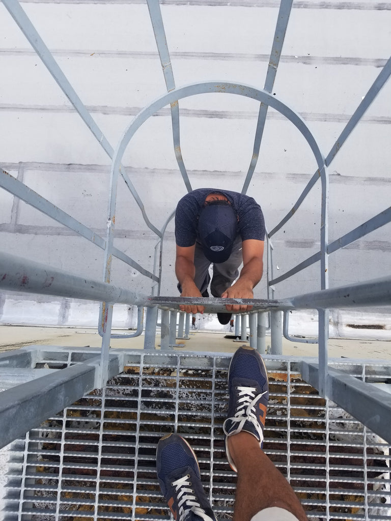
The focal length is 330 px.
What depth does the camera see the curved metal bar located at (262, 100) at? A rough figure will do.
Its depth is about 4 ft.
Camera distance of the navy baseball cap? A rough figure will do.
Close to 5 ft.
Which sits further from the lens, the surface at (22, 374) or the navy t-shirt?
The navy t-shirt is further away.
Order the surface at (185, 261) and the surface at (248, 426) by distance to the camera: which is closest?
Going with the surface at (248, 426).
